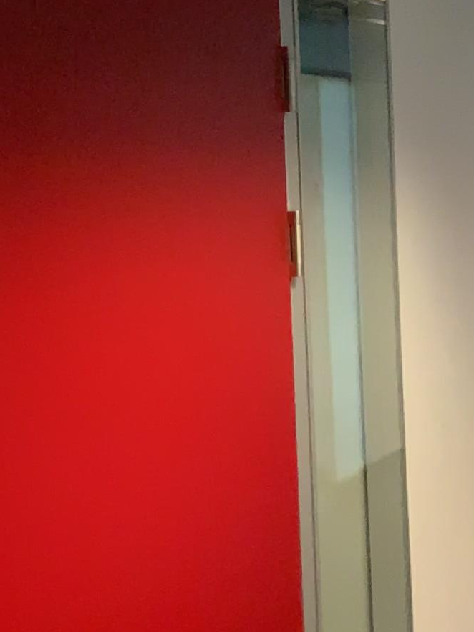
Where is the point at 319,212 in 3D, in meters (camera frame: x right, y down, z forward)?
(0.18, -0.22, 2.46)

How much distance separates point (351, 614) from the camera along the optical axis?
257 centimetres

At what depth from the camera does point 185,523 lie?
1.81m

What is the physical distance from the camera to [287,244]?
216 cm

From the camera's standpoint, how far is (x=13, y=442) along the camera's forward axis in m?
1.45

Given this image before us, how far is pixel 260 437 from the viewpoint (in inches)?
79.5

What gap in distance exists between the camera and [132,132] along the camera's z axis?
164 centimetres

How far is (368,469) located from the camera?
256cm

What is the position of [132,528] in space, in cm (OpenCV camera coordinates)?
(-15, 29, 168)

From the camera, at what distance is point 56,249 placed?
1502 millimetres

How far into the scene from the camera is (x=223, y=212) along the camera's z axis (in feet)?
6.20
